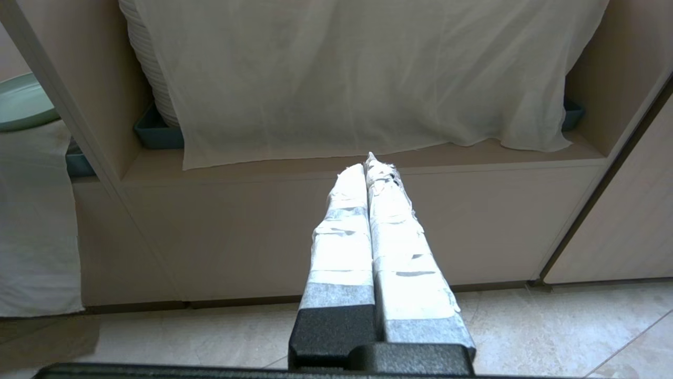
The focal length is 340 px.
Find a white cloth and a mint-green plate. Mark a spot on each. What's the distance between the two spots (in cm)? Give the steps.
White cloth: at (307, 78), depth ≈ 54.8 cm
Mint-green plate: at (27, 107), depth ≈ 58.4 cm
Gap across the image ≈ 49.4 cm
Depth gap = 58.4 − 54.8 = 3.6 cm
Total distance = √(gap across the image² + depth gap²) = √(49.4² + 3.6²) = 49.5 cm
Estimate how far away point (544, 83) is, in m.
0.542
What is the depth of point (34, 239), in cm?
56.8
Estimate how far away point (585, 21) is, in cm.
51.9
